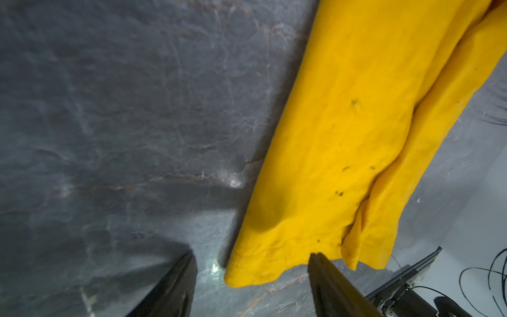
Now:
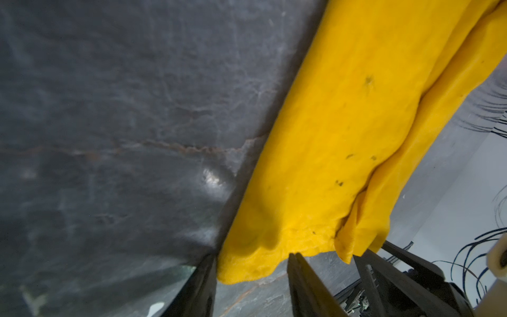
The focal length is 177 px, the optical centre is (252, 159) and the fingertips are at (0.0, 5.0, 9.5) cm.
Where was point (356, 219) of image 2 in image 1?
[361, 226]
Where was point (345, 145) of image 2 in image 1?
[340, 159]
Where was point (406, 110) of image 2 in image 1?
[400, 121]
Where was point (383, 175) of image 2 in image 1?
[384, 183]
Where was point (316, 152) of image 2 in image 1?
[311, 169]
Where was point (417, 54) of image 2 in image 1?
[402, 72]
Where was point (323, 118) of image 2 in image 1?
[311, 140]
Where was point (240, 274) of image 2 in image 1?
[247, 279]
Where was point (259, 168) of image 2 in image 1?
[258, 187]
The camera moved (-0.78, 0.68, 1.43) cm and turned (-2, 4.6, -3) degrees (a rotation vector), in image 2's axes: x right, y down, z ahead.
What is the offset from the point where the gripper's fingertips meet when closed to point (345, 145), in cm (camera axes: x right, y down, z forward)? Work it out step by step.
Match in image 1: (340, 159)
Lens distortion: small
Corrected for the turn = (340, 159) rotated by (2, -4.6, 3) degrees = (323, 157)
Disparity in x = 323 - 345 = -22 px
Pixels from centre = 323 - 252 = 71 px
Depth = (focal length × move right - pixels from centre × move ahead) / disparity = (177 × (-0.78) - 71 × 1.43) / (-22) = (-138.06 - 101.53) / (-22) = -239.59 / (-22) = 10.9 cm
Right of the camera = (x - centre x) × depth / focal length = (345 - 252) × 10.9 / 177 = 5.7 cm
Down from the camera = (y - centre y) × depth / focal length = (145 - 159) × 10.9 / 177 = -0.9 cm
From the fingertips = (right, down, depth) - fingertips = (5.7, -0.9, 10.9) - (0.0, 5.0, 9.5) = (5.7, -5.9, 1.4) cm
Between the fingers? no
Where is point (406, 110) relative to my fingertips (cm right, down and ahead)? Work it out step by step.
Match in image 1: (400, 121)
Lens distortion: small
Corrected for the turn = (400, 121) rotated by (2, -4.6, 3) degrees = (380, 124)
Disparity in x = 380 - 406 = -26 px
Pixels from centre = 380 - 252 = 128 px
Depth = (focal length × move right - pixels from centre × move ahead) / disparity = (177 × (-0.78) - 128 × 1.43) / (-26) = (-138.06 - 183.04) / (-26) = -321.1 / (-26) = 12.4 cm
Right of the camera ≈ 10.8 cm
Down from the camera ≈ -3.2 cm
From the fingertips = (right, down, depth) - fingertips = (10.8, -3.2, 12.4) - (0.0, 5.0, 9.5) = (10.8, -8.2, 2.9) cm
Between the fingers? no
